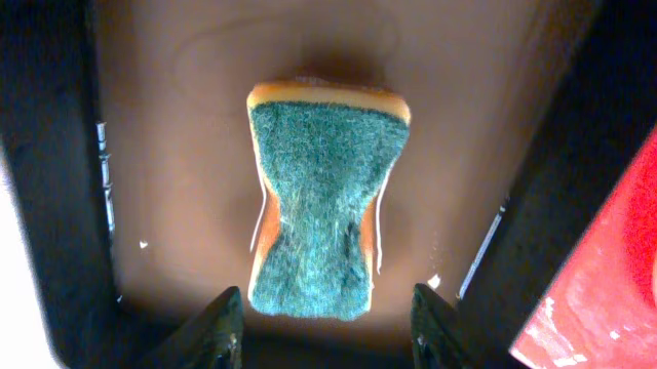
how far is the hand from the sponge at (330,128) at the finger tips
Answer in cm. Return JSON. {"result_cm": 5.2}
